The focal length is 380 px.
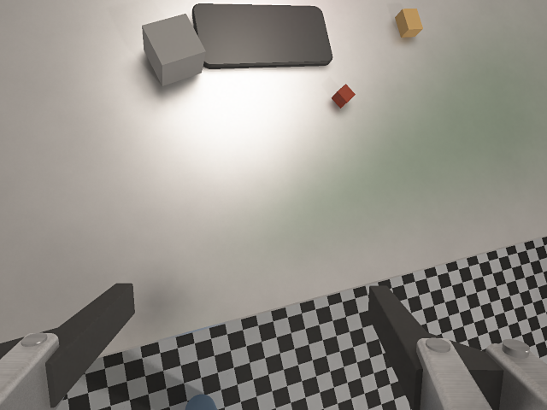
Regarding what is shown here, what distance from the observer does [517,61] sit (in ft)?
1.782

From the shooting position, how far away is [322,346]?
4.160 feet

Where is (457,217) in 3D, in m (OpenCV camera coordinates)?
(0.223, 0.015, 0.462)

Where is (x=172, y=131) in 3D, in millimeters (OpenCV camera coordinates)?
(-103, -75, 386)

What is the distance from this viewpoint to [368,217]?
428 millimetres

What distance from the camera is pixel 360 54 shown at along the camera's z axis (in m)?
0.470

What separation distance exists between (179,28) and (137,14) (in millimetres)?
70

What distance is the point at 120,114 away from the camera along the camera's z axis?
37.5cm

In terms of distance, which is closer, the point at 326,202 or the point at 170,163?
the point at 170,163

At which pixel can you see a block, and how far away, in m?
(173, 49), 0.361 m

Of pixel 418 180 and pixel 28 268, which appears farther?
pixel 418 180

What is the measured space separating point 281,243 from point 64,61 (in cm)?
27.8

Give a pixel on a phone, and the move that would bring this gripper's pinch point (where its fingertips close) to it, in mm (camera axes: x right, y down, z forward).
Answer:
[261,36], offset (-6, -217, 313)

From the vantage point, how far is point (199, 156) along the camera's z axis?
389mm

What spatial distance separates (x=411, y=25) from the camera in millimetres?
480

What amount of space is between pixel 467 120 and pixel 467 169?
6.7cm

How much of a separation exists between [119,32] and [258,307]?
312 mm

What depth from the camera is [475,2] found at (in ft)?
1.782

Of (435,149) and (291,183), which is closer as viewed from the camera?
(291,183)
